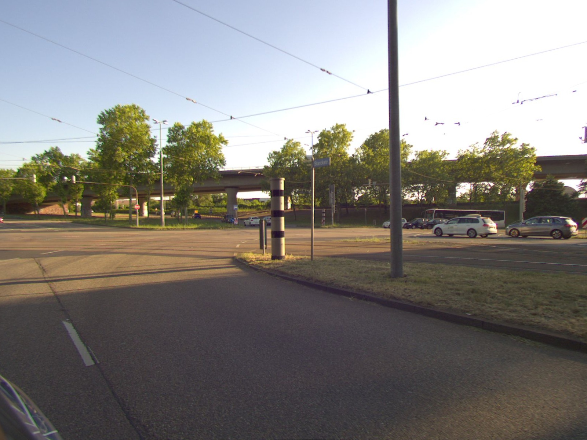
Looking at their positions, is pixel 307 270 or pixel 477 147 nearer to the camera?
pixel 307 270

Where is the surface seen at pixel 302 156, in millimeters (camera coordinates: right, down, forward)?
(2075, -13520, 79660)

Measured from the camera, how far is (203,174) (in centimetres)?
6214

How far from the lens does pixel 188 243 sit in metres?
20.0

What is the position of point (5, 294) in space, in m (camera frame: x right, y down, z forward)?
(-5.55, 1.41, 7.34)

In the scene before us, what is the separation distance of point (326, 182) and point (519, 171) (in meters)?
35.5

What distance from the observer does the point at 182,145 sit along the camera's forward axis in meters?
58.2

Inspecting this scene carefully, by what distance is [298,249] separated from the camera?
14429 millimetres

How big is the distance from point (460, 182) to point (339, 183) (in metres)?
27.9

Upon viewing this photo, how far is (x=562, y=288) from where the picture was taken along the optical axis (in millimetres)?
5671

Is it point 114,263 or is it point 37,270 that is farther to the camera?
point 114,263

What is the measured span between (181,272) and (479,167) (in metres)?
72.3

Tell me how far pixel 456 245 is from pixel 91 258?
13888mm

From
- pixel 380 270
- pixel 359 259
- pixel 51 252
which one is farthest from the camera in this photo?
pixel 51 252

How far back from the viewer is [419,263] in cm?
877

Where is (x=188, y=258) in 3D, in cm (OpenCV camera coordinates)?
(-353, 126, 1251)

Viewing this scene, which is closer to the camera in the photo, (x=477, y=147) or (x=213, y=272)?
(x=213, y=272)

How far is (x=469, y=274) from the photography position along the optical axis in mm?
7289

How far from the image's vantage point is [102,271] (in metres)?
10.2

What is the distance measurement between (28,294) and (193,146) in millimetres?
58316

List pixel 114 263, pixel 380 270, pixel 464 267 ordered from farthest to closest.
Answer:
1. pixel 114 263
2. pixel 464 267
3. pixel 380 270

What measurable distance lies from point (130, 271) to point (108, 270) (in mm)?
861

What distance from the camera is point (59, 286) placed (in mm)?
8187
